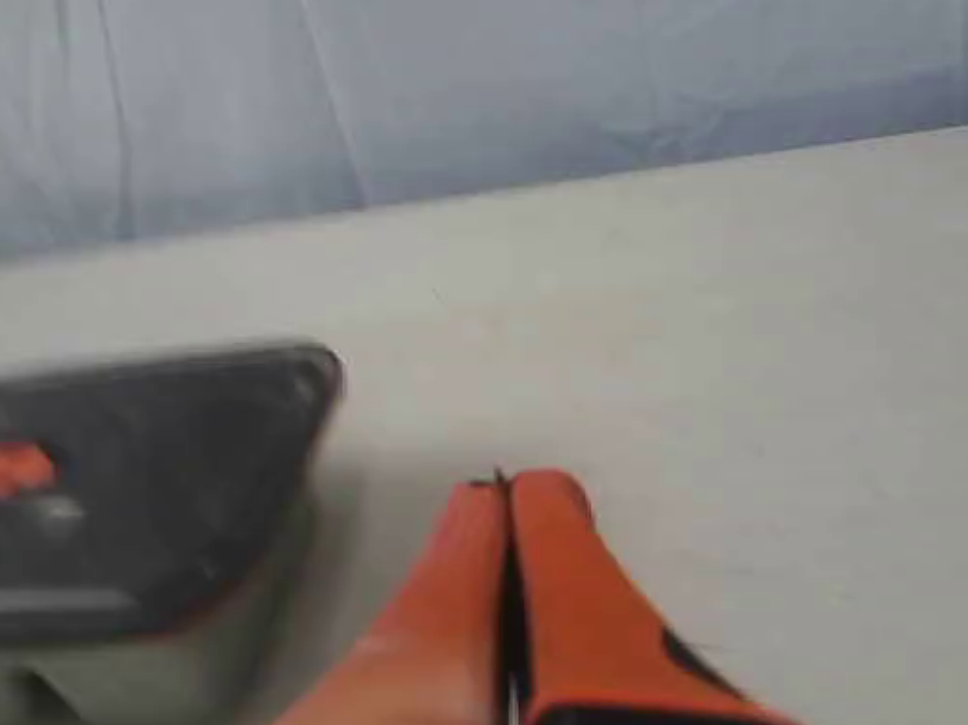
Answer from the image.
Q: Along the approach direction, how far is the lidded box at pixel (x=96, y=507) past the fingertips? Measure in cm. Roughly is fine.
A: 20 cm.
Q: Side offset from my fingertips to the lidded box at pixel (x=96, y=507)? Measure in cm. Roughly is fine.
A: Left by 15 cm.
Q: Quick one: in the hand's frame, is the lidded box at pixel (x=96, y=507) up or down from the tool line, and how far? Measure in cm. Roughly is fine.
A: Down by 12 cm.
